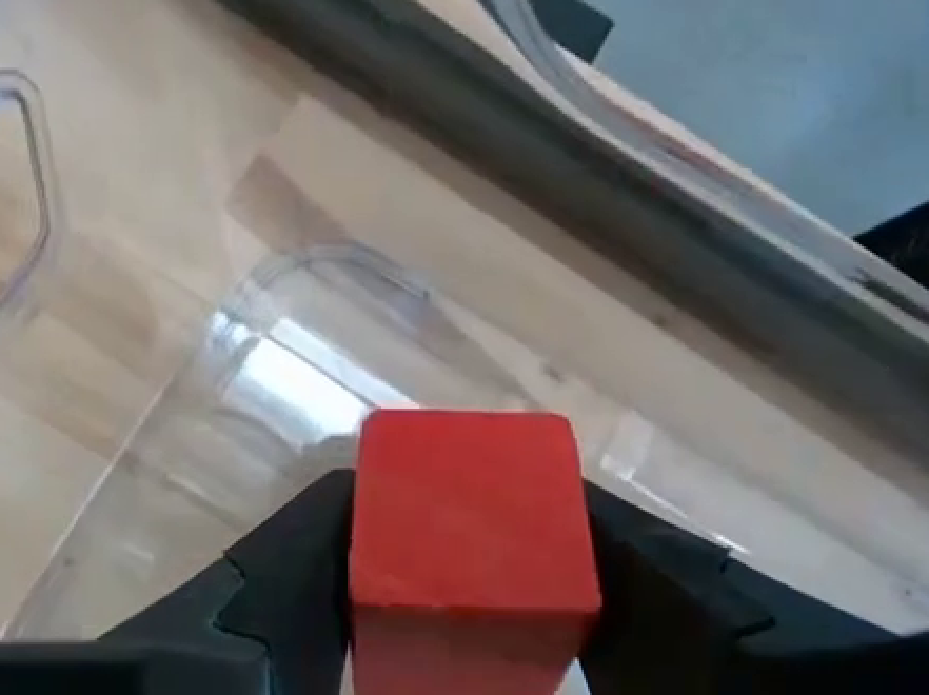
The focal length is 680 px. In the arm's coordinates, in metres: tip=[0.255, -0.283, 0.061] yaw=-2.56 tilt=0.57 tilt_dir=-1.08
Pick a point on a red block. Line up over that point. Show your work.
Red block: at (466, 523)
Where the gripper would land: (462, 495)
Offset right in the picture ≈ -0.004 m
Offset up in the picture ≈ -0.004 m
Picture right, in the arm's axes = (cos(yaw), sin(yaw)) = (cos(-2.56), sin(-2.56)) = (-0.836, -0.549)
Picture up, in the arm's axes = (-sin(yaw), cos(yaw)) = (0.549, -0.836)
Move = offset right × picture right + offset up × picture up = -0.004 × (-0.836, -0.549) + (-0.004) × (0.549, -0.836) = (0.001, 0.006) m
New position = tip + move = (0.255, -0.283) + (0.001, 0.006) = (0.256, -0.277) m
Length of the move = √(0.001² + 0.006²) = 0.006 m
Lined up to begin with (within 0.02 m)? 0.006 < 0.02, so yes
